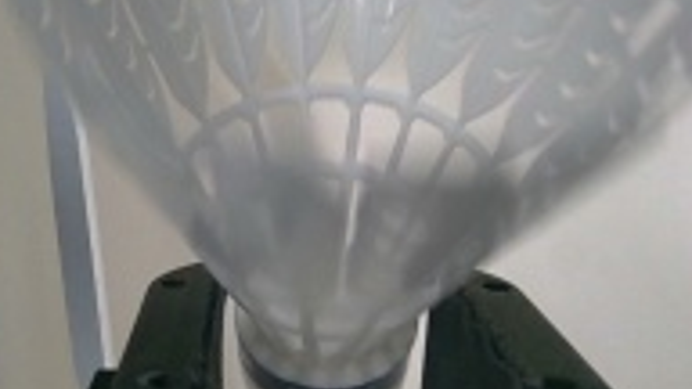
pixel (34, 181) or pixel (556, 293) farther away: Pixel (556, 293)
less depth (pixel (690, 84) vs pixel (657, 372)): Pixel (657, 372)
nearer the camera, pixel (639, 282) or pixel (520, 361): Pixel (520, 361)
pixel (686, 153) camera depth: 0.27 m
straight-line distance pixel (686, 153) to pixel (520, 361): 0.22 m
